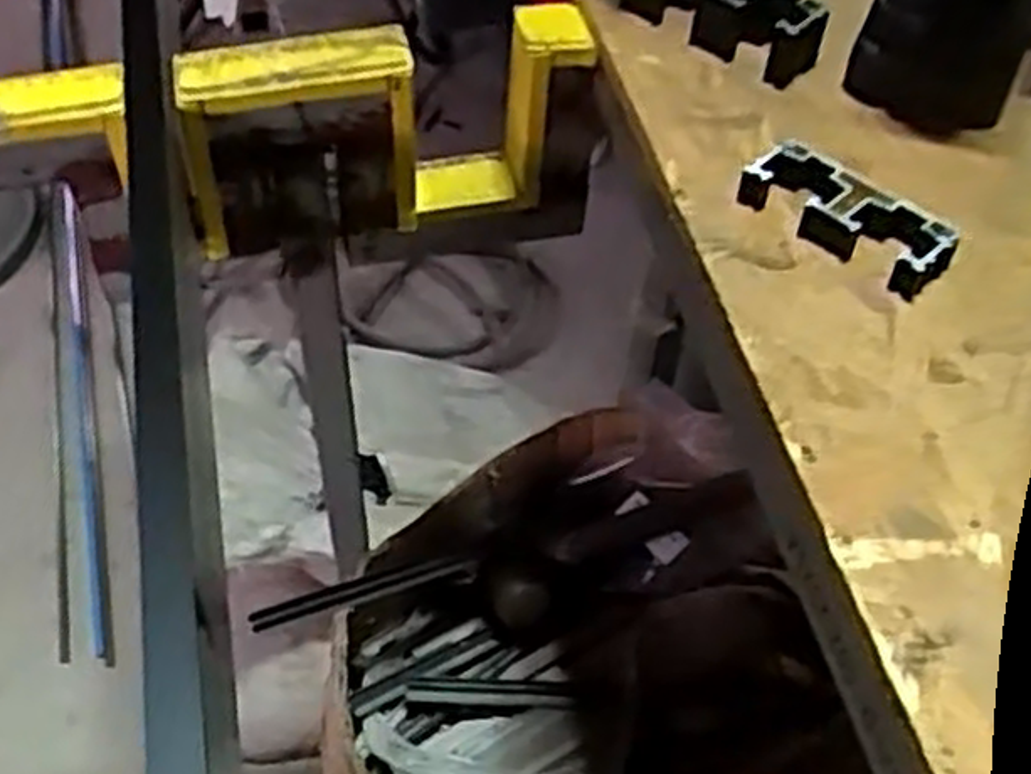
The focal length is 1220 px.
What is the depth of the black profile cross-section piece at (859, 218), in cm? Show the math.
Endpoints: (750, 162), (942, 275)
Actual size ≈ 9.6 cm
Apparent size = sqrt((942 - 750)^2 + (275 - 162)^2) = 223 px
Depth = focal length * actual size / apparent size = 1220 * 9.6 / 223 = 52.5 cm
